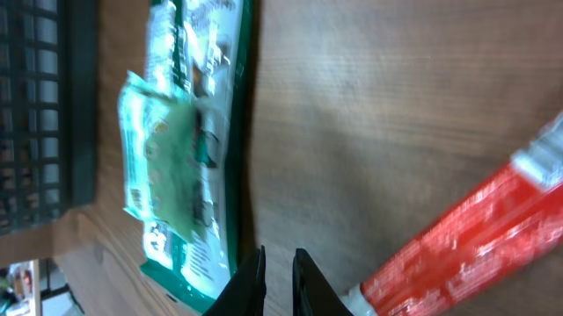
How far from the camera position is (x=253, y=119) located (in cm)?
19.2

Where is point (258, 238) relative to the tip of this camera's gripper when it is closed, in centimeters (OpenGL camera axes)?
(-1.4, -2.1, -10.2)

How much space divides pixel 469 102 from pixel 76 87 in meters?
0.437

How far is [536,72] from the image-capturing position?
0.099m

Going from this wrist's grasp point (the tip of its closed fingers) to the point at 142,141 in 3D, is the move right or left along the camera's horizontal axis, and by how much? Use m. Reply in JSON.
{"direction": "left", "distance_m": 0.090}

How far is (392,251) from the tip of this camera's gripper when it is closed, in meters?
0.070

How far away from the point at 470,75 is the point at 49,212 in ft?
1.632

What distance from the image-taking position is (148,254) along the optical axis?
27.7cm

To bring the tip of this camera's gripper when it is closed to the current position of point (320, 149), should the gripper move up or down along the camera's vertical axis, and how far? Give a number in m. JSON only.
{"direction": "up", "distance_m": 0.039}

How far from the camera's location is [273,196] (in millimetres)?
185

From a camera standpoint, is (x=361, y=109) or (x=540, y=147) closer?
(x=540, y=147)

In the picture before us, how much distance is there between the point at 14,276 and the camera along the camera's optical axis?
1.537 metres

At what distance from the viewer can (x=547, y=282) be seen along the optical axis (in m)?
0.101

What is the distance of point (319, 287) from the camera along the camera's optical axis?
2.59 inches

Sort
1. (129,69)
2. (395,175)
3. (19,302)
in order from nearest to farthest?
(395,175) → (129,69) → (19,302)

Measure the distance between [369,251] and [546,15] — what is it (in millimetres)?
116

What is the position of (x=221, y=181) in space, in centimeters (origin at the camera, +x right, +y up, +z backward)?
(-3.9, -1.6, -19.3)

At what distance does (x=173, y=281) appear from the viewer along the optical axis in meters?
0.252

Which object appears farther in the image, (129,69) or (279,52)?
(129,69)

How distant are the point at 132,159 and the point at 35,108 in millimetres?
250

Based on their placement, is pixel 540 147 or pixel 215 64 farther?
pixel 215 64

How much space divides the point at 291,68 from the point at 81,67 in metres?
0.343

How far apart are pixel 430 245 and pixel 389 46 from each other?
0.290ft

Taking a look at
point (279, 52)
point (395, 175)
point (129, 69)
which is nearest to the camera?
point (395, 175)

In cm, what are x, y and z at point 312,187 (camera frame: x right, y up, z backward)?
(2.0, -1.7, -16.4)

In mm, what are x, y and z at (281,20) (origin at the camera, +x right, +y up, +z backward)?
(1, 82, -171)

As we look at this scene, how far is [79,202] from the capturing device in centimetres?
41.6
